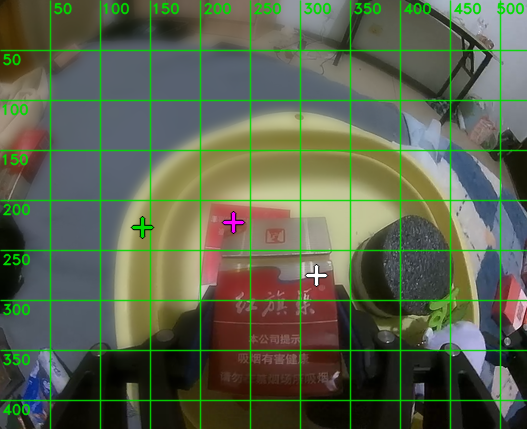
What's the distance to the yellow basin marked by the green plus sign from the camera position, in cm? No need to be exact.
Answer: around 13 centimeters
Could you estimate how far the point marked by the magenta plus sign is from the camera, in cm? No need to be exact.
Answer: around 12 centimeters
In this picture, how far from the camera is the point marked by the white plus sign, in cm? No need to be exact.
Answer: around 10 centimeters
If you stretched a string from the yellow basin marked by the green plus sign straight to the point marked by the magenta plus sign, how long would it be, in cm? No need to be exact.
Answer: around 6 centimeters
